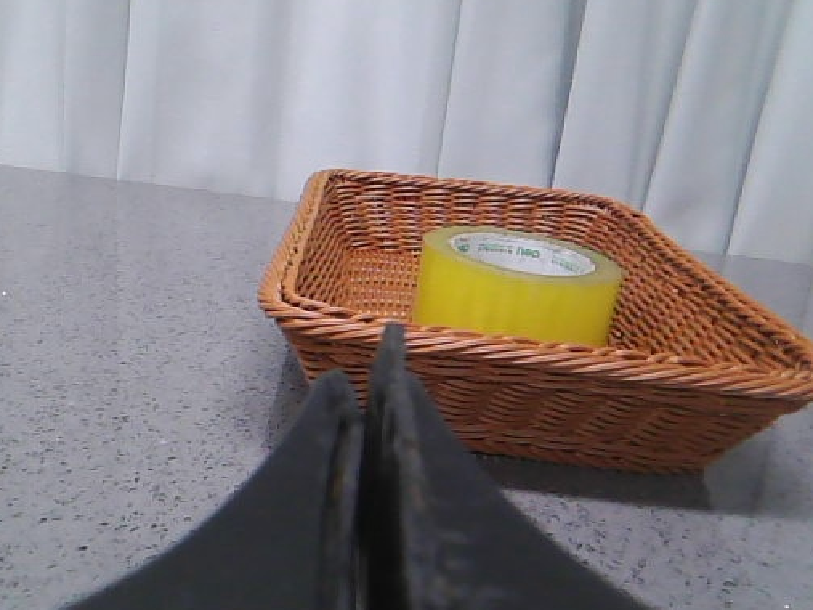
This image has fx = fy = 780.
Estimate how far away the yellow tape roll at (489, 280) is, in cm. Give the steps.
True size ~ 10.4 cm
Edges: (420, 270), (616, 297)
Apparent size = sqrt((616 - 420)**2 + (297 - 270)**2) = 198 px
Depth = focal length * true size / apparent size = 780 * 10.4 / 198 = 41.0 cm
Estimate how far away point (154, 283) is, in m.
0.512
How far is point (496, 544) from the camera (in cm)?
6.9
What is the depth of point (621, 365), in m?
0.298
